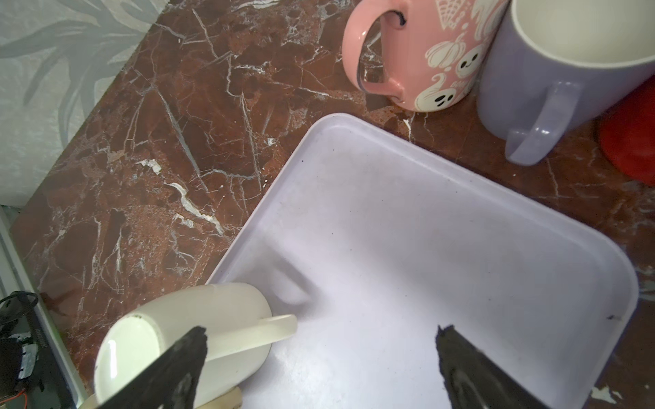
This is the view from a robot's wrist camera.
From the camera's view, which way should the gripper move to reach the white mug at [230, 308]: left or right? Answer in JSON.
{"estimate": "left"}
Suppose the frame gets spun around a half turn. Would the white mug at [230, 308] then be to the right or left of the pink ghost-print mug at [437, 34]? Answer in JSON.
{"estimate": "right"}
